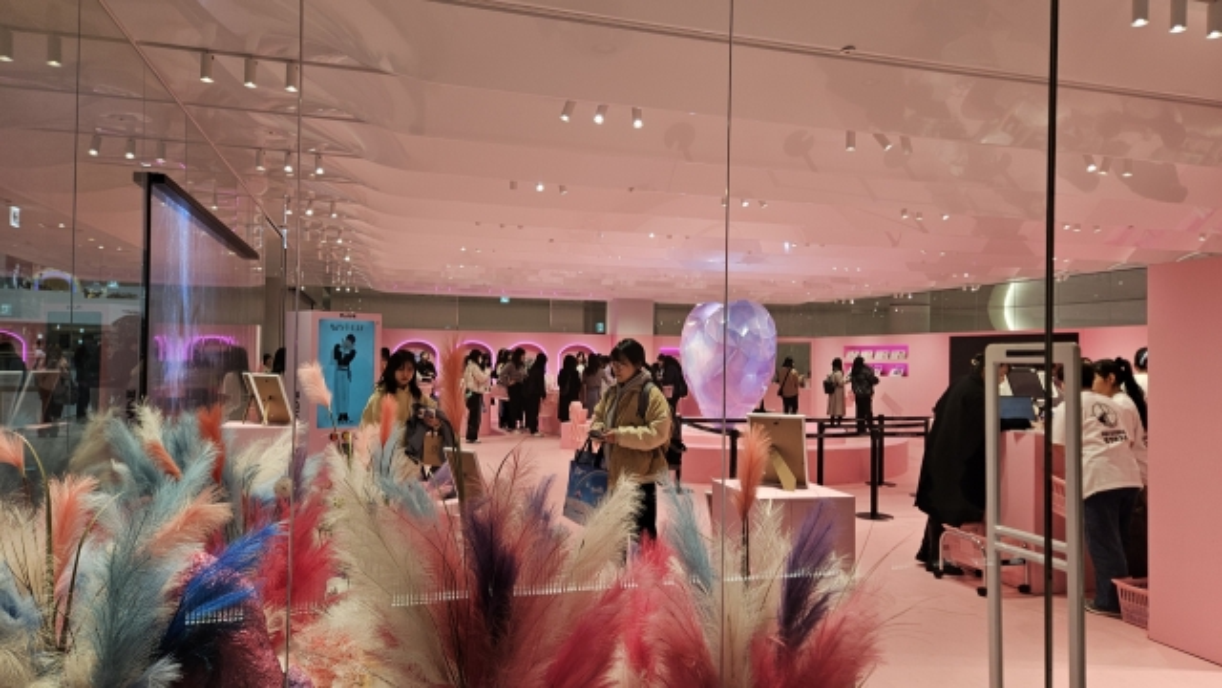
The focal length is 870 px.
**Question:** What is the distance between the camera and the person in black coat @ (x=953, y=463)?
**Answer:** About 4.89 meters

